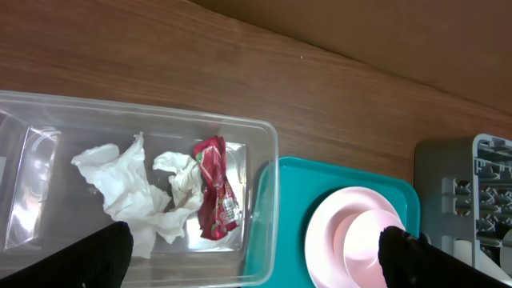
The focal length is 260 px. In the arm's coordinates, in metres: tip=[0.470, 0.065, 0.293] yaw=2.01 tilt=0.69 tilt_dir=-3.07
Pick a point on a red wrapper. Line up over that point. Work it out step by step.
Red wrapper: pixel (219, 210)
Going straight down, the gripper lands at: (200, 203)
Offset right in the picture ≈ 0.025 m
Offset up in the picture ≈ -0.010 m
Picture right, in the arm's axes = (cos(yaw), sin(yaw)) = (cos(2.01), sin(2.01)) = (-0.425, 0.905)
Picture up, in the arm's axes = (-sin(yaw), cos(yaw)) = (-0.905, -0.425)
Move = offset right * picture right + offset up * picture up = 0.025 * (-0.425, 0.905) + (-0.010) * (-0.905, -0.425) = (-0.002, 0.027) m
Goal = tip + move = (0.470, 0.065) + (-0.002, 0.027) = (0.468, 0.092) m
Length of the move = sqrt((-0.002)^2 + 0.027^2) = 0.027 m
Lined up before moving (within 0.02 m)? 0.027 >= 0.02, so no
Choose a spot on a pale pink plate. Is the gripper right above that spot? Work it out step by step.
Pale pink plate: pixel (353, 200)
Going straight down, the gripper lands at: (200, 203)
Offset right in the picture ≈ 0.248 m
Offset up in the picture ≈ 0.004 m
Picture right, in the arm's axes = (cos(yaw), sin(yaw)) = (cos(2.01), sin(2.01)) = (-0.425, 0.905)
Picture up, in the arm's axes = (-sin(yaw), cos(yaw)) = (-0.905, -0.425)
Move = offset right * picture right + offset up * picture up = 0.248 * (-0.425, 0.905) + 0.004 * (-0.905, -0.425) = (-0.109, 0.223) m
Goal = tip + move = (0.470, 0.065) + (-0.109, 0.223) = (0.361, 0.288) m
Length of the move = sqrt((-0.109)^2 + 0.223^2) = 0.248 m
Lined up (within 0.02 m)? 0.248 >= 0.02, so no
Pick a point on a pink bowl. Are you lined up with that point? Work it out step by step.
Pink bowl: pixel (372, 221)
Going straight down, the gripper lands at: (200, 203)
Offset right in the picture ≈ 0.262 m
Offset up in the picture ≈ -0.027 m
Picture right, in the arm's axes = (cos(yaw), sin(yaw)) = (cos(2.01), sin(2.01)) = (-0.425, 0.905)
Picture up, in the arm's axes = (-sin(yaw), cos(yaw)) = (-0.905, -0.425)
Move = offset right * picture right + offset up * picture up = 0.262 * (-0.425, 0.905) + (-0.027) * (-0.905, -0.425) = (-0.087, 0.249) m
Goal = tip + move = (0.470, 0.065) + (-0.087, 0.249) = (0.383, 0.314) m
Length of the move = sqrt((-0.087)^2 + 0.249^2) = 0.264 m
Lined up (within 0.02 m)? 0.264 >= 0.02, so no
